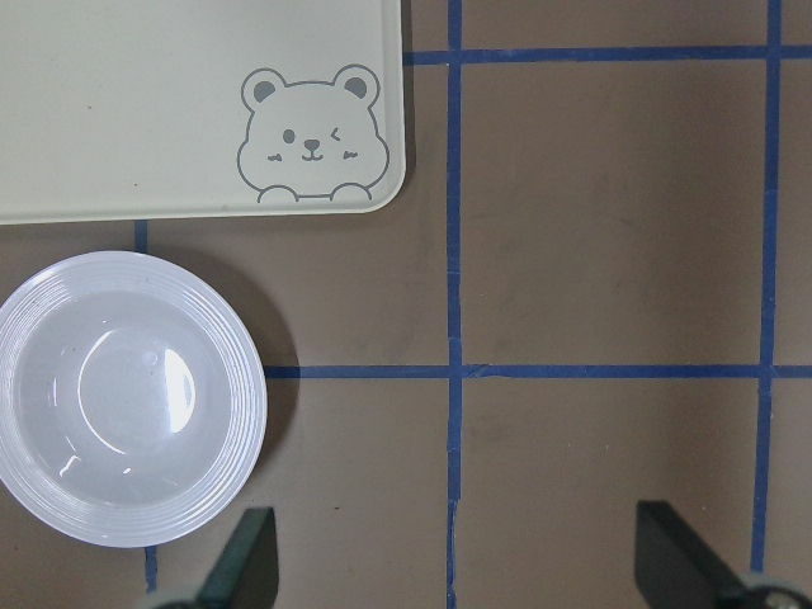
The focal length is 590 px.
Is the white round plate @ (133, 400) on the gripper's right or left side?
With the gripper as reference, the white round plate @ (133, 400) sits to the left.

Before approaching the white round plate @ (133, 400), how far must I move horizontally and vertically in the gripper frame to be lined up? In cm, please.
To line the gripper up with the white round plate @ (133, 400) in its own frame, it should move 22.9 cm left and 4.5 cm down.

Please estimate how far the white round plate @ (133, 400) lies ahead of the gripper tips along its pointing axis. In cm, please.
The axial distance from the jaws to the white round plate @ (133, 400) is 29.9 cm.

